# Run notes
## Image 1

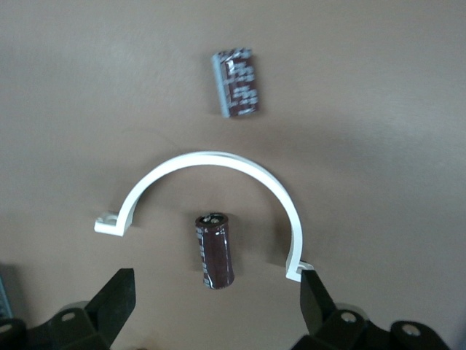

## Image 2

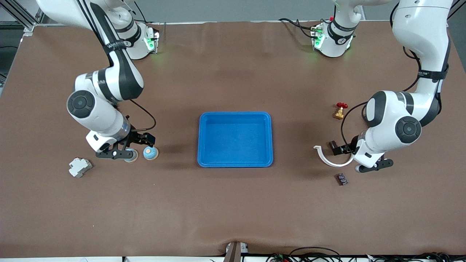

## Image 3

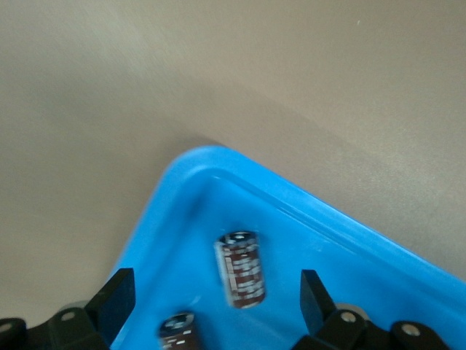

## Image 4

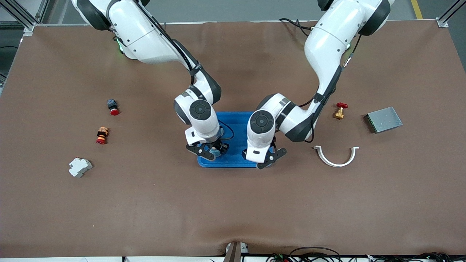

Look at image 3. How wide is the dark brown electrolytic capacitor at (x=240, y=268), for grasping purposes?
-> 2.8 cm
